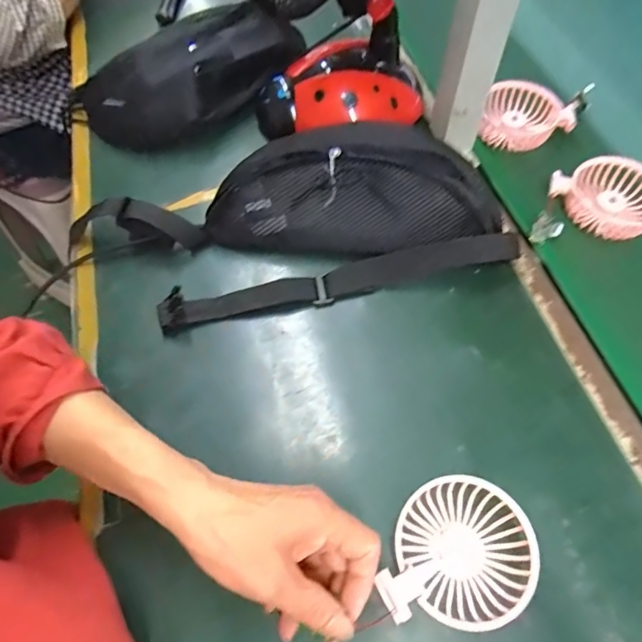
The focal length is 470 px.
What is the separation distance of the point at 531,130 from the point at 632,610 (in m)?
0.452

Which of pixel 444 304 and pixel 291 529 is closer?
pixel 291 529

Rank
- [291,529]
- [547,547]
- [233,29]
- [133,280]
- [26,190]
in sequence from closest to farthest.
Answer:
[291,529], [547,547], [133,280], [233,29], [26,190]

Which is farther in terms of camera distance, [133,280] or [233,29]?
[233,29]

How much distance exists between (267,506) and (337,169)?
29.3cm

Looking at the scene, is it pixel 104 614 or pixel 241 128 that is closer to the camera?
pixel 104 614

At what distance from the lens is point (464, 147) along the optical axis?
0.510m

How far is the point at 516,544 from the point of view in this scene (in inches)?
12.80

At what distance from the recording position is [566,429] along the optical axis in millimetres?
372

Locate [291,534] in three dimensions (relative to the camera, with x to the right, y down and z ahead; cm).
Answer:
(-1.7, 12.0, 26.5)

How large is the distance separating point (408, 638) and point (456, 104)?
0.451 meters

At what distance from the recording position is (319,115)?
1.780 ft

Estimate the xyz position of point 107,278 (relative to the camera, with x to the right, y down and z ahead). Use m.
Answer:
(-0.213, -0.042, 0.471)

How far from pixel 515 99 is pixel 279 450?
0.474m

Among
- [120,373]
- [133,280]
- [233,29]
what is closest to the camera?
[120,373]

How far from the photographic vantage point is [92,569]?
315 mm

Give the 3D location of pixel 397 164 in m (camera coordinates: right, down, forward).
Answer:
(0.068, -0.140, 0.422)

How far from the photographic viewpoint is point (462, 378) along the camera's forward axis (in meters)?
0.396

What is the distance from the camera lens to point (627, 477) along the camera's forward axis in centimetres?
35.2

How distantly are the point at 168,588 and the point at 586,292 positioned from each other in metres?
0.707

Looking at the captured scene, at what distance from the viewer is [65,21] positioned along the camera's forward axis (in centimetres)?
65.7

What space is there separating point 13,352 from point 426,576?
0.310 metres

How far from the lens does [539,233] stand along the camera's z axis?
468 millimetres
